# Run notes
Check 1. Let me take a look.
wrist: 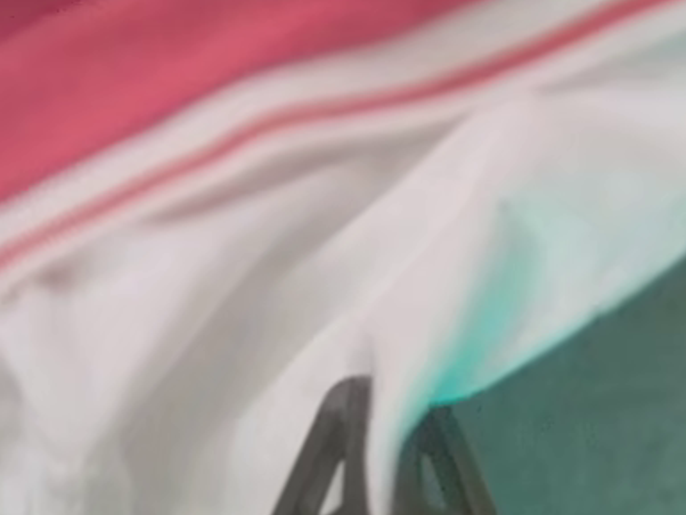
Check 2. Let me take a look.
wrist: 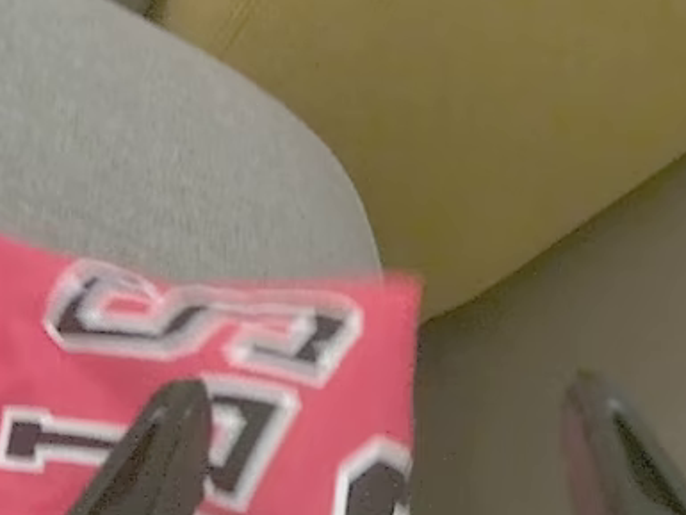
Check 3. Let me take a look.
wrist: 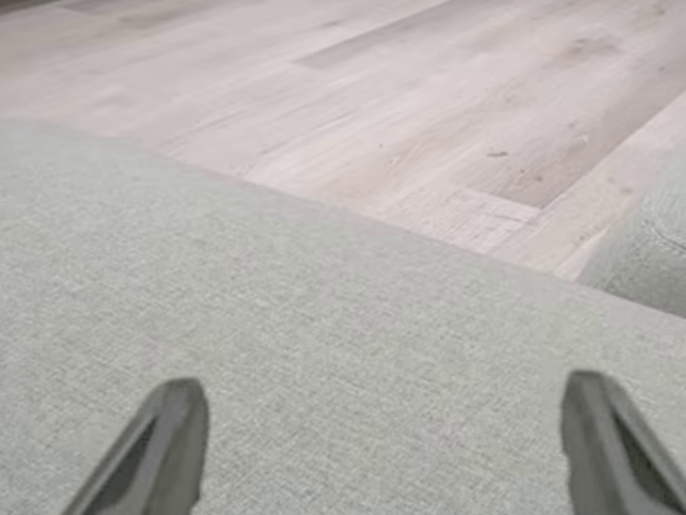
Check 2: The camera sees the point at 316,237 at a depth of 0.370 m.
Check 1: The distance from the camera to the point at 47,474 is 0.113 m.
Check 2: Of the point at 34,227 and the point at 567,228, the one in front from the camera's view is the point at 34,227.
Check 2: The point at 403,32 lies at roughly 0.453 m from the camera.
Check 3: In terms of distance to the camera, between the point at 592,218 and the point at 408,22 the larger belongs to the point at 408,22.
